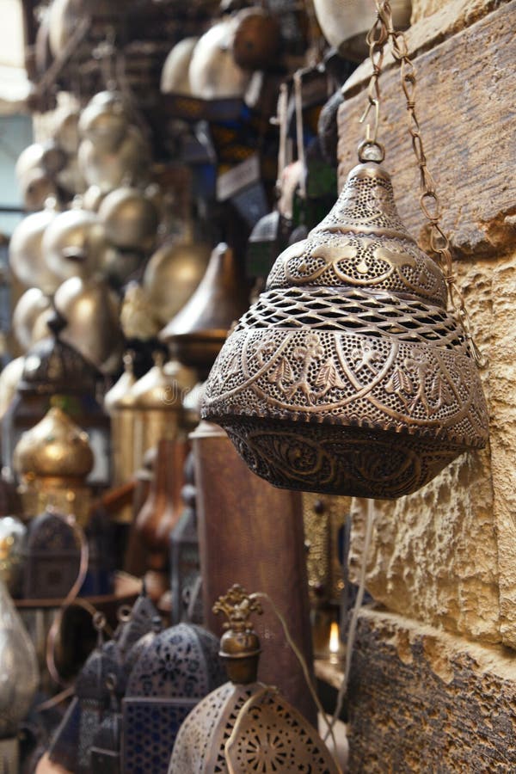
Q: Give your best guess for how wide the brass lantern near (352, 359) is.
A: roughly 0.3 meters
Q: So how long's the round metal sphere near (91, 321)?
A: roughly 0.3 meters
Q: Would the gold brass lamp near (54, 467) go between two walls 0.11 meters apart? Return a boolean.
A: false
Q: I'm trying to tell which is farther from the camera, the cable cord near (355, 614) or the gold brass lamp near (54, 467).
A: the gold brass lamp
